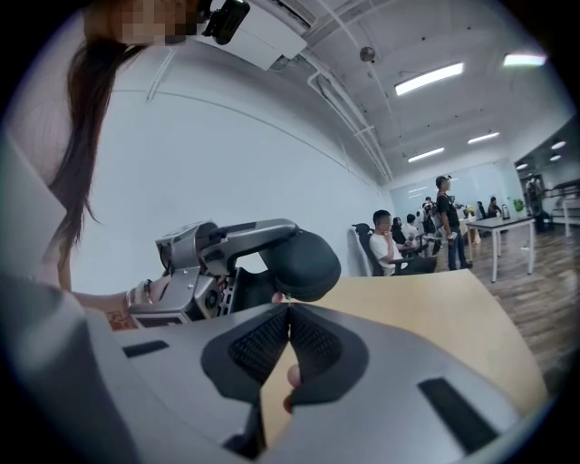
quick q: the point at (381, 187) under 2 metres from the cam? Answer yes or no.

no

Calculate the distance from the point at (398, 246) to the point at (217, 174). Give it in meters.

1.911

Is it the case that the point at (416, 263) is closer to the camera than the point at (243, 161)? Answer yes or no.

no

